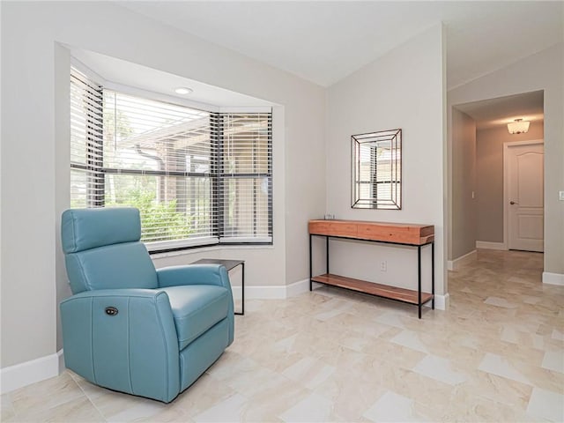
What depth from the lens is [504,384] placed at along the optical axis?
2.02 metres

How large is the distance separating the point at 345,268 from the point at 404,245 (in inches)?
35.6

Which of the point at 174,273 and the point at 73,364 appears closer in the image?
the point at 73,364

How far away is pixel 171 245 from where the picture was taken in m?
3.37

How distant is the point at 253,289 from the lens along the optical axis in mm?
3787

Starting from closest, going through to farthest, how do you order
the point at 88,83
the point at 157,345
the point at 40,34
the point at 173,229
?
1. the point at 157,345
2. the point at 40,34
3. the point at 88,83
4. the point at 173,229

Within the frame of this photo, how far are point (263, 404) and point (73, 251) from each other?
1.40m

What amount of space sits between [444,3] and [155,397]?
3691 millimetres

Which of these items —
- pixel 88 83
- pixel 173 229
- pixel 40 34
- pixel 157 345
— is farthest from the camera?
pixel 173 229

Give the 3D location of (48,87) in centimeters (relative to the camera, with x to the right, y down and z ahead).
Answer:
(-144, -77, 212)

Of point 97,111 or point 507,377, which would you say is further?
point 97,111

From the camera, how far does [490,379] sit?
2082mm

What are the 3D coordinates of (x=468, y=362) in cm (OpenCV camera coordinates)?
(125, 101, 229)

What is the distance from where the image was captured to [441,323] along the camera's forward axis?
3.01 m

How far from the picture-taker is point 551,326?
9.65 feet

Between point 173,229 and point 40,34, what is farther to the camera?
point 173,229

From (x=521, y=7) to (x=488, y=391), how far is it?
11.1ft

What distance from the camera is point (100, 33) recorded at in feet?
7.75

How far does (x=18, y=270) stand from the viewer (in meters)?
2.03

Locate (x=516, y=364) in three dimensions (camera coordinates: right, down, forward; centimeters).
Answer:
(155, 101, 227)

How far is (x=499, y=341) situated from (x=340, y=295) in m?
1.61

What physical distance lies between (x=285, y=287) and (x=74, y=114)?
2569 mm

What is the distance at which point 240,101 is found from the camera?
3.58 m
